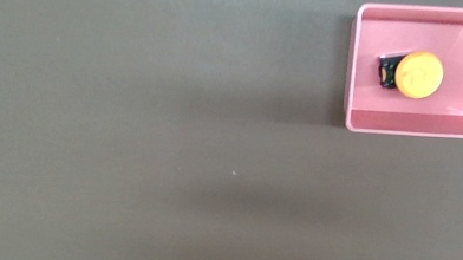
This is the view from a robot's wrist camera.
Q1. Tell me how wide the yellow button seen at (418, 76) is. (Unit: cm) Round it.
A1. 4

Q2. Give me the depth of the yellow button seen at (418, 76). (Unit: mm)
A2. 382

